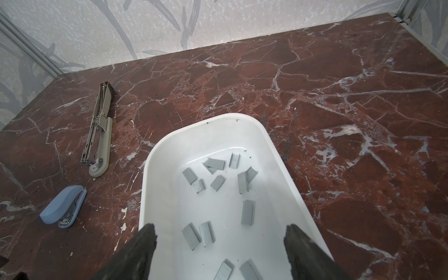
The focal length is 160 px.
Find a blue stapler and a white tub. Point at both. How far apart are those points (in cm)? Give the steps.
Blue stapler: pixel (61, 210), depth: about 24.6 cm
White tub: pixel (229, 133), depth: about 24.5 cm
Difference across the image: about 28.5 cm
Depth difference = 24.6 - 24.5 = 0.1 cm
Straight-line distance = sqrt(difference across the image^2 + depth difference^2) = sqrt(28.5^2 + 0.1^2) = 28.5 cm
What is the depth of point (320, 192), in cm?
20.5
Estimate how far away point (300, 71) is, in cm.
33.8
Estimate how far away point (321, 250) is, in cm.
7.0
